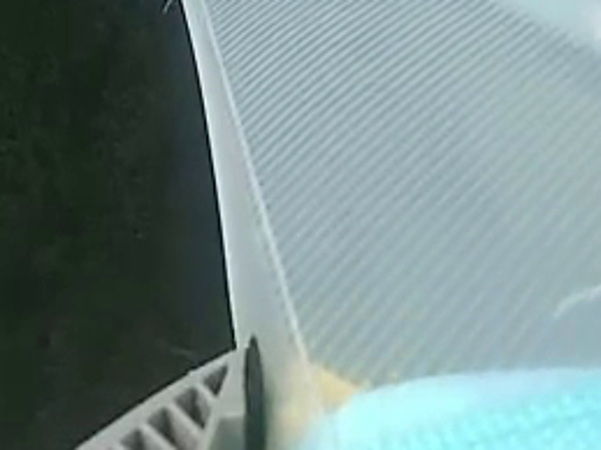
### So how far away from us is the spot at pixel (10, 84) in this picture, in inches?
About 11.0 in.

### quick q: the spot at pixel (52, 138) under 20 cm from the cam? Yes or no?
No.

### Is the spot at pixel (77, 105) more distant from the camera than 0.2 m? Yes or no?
Yes.

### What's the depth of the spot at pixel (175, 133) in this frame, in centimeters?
About 27.4 cm.

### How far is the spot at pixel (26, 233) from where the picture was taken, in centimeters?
About 26.9 cm.

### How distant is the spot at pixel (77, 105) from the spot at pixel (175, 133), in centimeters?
About 2.7 cm.

